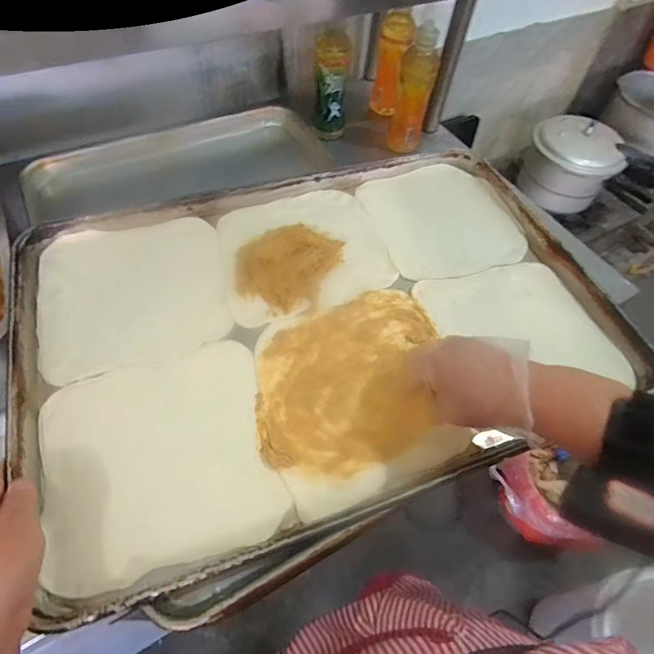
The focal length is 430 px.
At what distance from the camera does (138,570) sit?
331 mm

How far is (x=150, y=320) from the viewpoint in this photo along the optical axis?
18.05 inches

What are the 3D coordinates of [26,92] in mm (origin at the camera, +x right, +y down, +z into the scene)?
(-559, -436, 806)

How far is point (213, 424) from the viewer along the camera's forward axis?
0.400 metres

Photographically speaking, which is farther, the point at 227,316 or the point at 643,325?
the point at 643,325

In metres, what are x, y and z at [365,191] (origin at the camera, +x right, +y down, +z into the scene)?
(0.051, -0.179, 0.575)

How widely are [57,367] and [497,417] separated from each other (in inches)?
15.61

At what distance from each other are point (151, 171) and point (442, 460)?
57.2 centimetres

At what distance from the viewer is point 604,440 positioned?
0.282 metres

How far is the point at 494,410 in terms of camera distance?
1.038ft

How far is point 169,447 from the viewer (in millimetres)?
384

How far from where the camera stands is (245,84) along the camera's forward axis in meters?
0.972

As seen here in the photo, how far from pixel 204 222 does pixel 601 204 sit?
5.057 feet

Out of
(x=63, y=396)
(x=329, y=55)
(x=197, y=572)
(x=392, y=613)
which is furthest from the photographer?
(x=329, y=55)

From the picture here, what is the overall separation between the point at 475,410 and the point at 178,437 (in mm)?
255

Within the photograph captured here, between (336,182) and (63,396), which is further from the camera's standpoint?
(336,182)

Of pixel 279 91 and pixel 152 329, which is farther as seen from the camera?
pixel 279 91

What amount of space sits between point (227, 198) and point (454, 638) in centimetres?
49.9

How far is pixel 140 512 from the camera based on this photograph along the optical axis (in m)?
0.353

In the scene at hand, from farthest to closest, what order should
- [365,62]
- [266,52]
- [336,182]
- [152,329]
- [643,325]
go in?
[643,325] > [365,62] > [266,52] > [336,182] > [152,329]

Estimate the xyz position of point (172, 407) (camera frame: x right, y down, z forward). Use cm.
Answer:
(-14.5, 7.5, 40.5)

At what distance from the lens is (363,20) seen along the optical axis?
99.9cm

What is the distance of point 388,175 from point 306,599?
1.118 m
